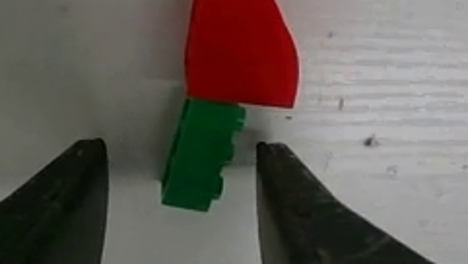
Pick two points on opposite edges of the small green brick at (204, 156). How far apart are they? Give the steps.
Actual size ≈ 1.2 cm
Opposite edges: (171, 145), (228, 164)
Size in pixels = sqrt((228 - 171)^2 + (164 - 145)^2) = 60 px
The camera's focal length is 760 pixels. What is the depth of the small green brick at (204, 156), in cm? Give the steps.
Depth = focal length * actual size / size in pixels = 760 * 1.2 / 60 = 15.2 cm
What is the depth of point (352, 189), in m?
0.16
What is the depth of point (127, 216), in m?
0.16
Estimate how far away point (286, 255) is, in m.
0.09
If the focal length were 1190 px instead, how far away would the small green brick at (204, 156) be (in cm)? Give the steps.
Depth = focal length * actual size / size in pixels = 1190 * 1.2 / 60 = 23.8 cm
